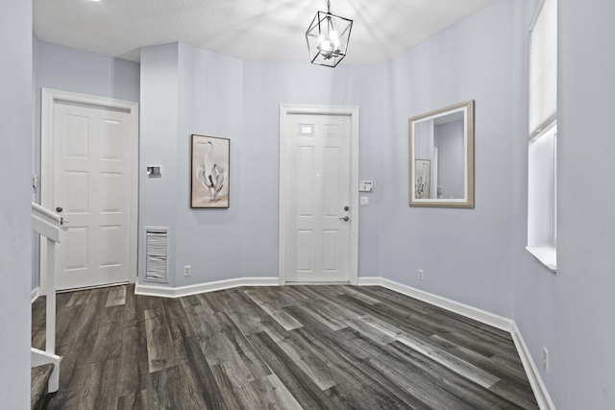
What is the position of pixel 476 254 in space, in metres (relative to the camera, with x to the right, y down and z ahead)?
(1.55, 0.46, 2.74)

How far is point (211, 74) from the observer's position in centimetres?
353

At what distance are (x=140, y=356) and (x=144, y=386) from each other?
376mm

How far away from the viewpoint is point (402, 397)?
5.36ft

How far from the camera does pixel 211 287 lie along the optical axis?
3514 millimetres

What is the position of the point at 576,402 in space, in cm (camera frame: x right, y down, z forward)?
(103, 76, 115)

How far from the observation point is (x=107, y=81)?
11.9ft

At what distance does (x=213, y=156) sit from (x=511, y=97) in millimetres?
3005

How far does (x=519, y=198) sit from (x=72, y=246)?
459 cm

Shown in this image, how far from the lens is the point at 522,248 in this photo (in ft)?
7.46

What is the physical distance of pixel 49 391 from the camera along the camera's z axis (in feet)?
5.31

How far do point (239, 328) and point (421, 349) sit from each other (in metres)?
1.42

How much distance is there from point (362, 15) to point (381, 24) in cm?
23

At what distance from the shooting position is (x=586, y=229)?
3.53ft

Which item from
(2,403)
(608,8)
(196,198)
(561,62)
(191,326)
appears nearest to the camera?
(2,403)

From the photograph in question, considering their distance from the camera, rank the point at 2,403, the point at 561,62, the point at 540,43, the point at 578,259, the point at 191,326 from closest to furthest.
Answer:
the point at 2,403
the point at 578,259
the point at 561,62
the point at 540,43
the point at 191,326

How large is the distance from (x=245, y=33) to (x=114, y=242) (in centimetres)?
292

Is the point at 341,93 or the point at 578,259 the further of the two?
the point at 341,93

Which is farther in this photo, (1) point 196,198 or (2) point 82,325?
(1) point 196,198

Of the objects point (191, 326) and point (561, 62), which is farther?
point (191, 326)

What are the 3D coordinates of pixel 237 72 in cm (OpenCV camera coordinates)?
(-86, -163, 367)

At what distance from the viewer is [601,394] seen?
3.10 feet

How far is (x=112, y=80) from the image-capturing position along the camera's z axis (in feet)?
12.0
